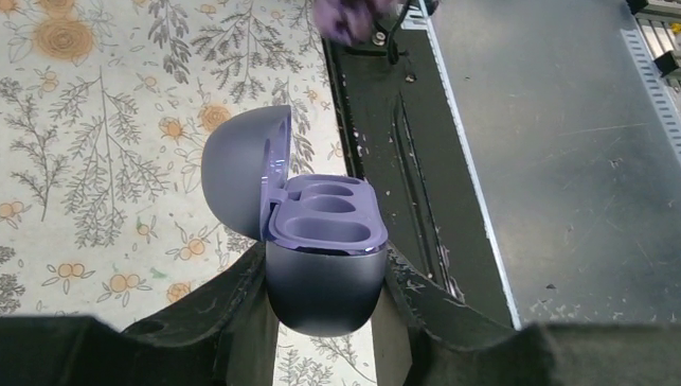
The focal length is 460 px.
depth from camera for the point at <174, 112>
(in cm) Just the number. 38.7
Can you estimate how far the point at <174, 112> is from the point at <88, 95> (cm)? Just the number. 6.8
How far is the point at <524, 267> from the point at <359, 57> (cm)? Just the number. 27.2
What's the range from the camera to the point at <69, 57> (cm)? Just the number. 37.1
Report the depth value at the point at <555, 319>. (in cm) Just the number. 44.8
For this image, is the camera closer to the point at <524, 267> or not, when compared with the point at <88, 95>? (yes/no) No
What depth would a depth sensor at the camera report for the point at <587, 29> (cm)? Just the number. 63.8
